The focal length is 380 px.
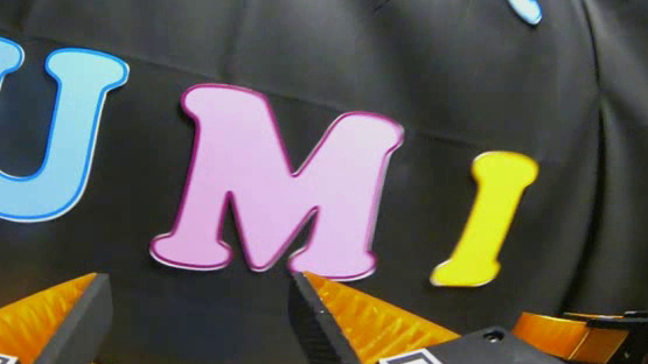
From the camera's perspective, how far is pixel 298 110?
0.557 metres

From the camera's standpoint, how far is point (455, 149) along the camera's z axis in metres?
0.629

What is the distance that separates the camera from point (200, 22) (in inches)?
19.52

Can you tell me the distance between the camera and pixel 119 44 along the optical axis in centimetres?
44.7

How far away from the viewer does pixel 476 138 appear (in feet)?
2.063

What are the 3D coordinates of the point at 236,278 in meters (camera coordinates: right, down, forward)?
(-0.120, 0.167, 0.537)

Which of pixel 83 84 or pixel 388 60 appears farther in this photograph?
pixel 388 60

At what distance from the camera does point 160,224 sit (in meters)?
0.490

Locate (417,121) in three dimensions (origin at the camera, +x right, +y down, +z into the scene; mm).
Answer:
(163, -107, 623)

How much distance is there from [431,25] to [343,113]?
0.868ft

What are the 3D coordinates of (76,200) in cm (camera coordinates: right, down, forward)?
(-33.6, 4.4, 43.9)

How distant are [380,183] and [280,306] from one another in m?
0.266

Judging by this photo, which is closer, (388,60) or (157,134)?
(157,134)

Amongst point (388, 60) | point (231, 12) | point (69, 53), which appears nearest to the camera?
point (69, 53)

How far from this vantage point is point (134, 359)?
0.539 m

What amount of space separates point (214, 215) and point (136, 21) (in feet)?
1.159

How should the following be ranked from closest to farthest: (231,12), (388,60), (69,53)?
(69,53) < (231,12) < (388,60)

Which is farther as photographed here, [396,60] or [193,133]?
[396,60]

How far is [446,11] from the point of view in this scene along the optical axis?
0.622 meters

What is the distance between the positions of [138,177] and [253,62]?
26.2 centimetres

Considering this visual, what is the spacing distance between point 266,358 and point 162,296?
228mm

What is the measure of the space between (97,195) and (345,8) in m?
0.531

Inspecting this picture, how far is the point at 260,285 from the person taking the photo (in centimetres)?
55.1
